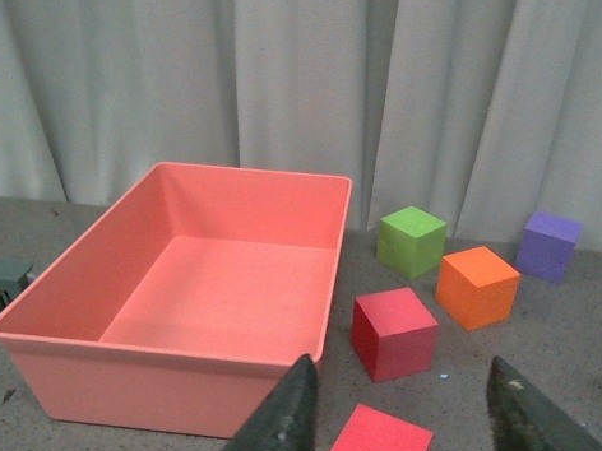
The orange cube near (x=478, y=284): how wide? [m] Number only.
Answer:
0.097
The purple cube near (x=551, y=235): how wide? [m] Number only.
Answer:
0.061
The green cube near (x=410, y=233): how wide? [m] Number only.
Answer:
0.085
